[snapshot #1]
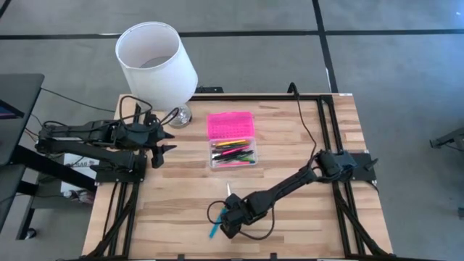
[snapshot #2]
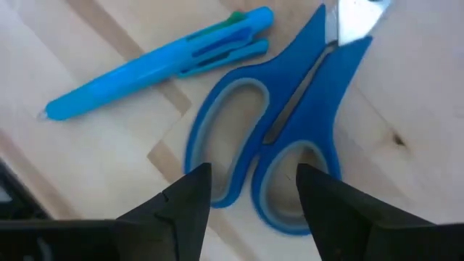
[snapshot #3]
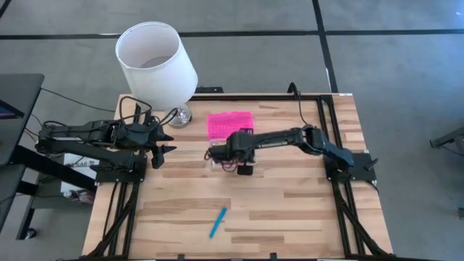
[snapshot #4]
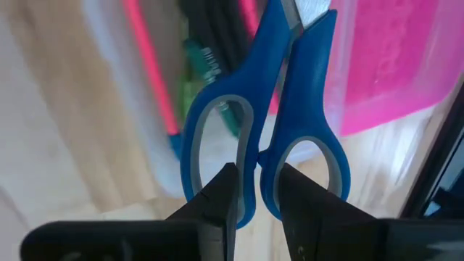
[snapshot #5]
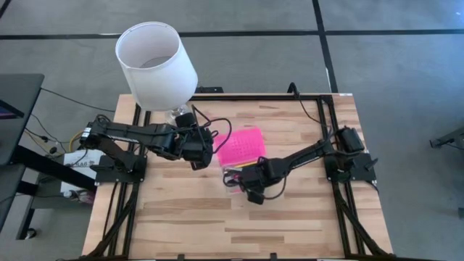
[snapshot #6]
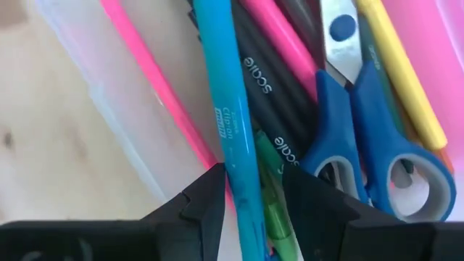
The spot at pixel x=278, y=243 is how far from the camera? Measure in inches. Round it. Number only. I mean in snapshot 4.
12
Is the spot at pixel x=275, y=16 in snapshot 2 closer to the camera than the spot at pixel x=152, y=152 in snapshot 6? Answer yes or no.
yes
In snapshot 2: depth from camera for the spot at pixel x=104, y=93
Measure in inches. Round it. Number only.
5
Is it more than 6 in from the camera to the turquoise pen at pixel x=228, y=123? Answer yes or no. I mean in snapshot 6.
no
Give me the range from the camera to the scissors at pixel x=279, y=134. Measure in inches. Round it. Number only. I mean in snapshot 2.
4
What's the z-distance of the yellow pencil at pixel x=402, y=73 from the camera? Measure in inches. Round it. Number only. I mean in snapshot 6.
4
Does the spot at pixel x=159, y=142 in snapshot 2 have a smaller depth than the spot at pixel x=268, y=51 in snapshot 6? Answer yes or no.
no
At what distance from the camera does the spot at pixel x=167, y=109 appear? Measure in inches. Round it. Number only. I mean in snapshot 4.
6
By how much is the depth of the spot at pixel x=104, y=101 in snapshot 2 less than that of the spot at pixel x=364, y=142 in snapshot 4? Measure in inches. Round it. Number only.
5
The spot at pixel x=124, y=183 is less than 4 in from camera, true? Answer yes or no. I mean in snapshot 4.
no
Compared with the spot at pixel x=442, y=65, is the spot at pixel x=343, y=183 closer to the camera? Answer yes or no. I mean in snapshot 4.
yes
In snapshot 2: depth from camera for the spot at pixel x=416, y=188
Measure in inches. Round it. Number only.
4
